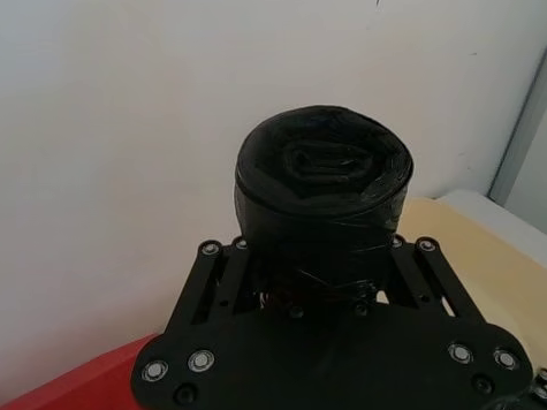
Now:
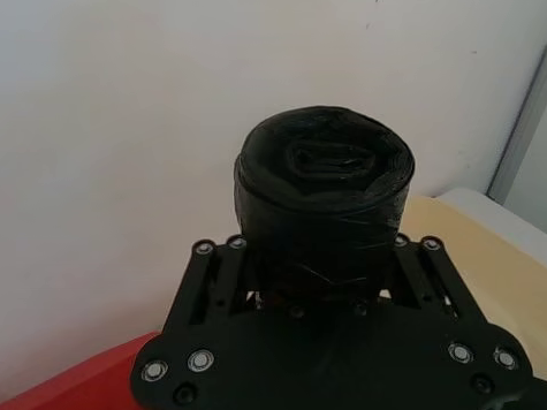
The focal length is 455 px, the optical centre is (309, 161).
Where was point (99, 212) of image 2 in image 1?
[101, 213]
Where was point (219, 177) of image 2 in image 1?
[220, 178]
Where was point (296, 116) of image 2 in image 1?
[299, 116]
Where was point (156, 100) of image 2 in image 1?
[157, 101]
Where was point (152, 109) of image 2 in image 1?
[154, 110]
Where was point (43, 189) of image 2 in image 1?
[45, 189]
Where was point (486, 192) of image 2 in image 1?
[487, 194]
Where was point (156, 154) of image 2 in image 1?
[157, 155]
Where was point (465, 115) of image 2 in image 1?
[466, 117]
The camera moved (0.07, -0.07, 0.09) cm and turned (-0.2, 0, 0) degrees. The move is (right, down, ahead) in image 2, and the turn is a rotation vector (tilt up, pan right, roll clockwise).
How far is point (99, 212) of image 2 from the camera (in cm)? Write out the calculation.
In image 1: (101, 213)
Lens distortion: small
Without the rotation = (101, 213) rotated by (0.2, 0, 0) degrees = (101, 211)
Shift in x = 101 − 99 = 2 px, too small to triangulate
Depth ≈ 34.4 cm
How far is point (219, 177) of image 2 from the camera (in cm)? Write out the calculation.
In image 1: (220, 178)
Lens distortion: small
Without the rotation = (220, 178) rotated by (0.2, 0, 0) degrees = (220, 176)
Shift in x = 220 − 219 = 1 px, too small to triangulate
Depth ≈ 40.5 cm
